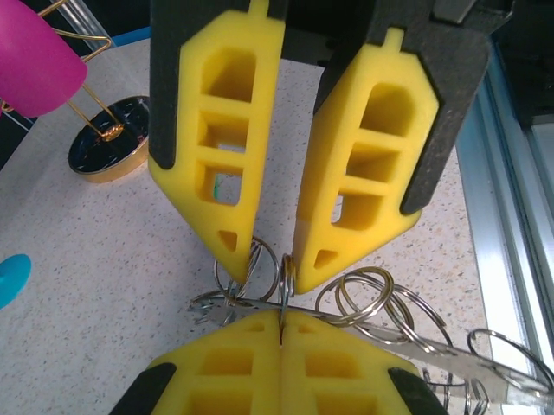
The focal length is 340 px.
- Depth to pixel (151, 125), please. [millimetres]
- roughly 72 millimetres
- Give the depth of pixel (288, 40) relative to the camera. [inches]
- roughly 4.3 inches
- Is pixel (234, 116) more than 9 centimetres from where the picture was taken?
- no
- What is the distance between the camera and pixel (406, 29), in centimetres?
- roughly 6.6 centimetres
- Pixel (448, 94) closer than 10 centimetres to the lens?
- yes
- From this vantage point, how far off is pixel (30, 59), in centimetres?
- roughly 28.9 centimetres
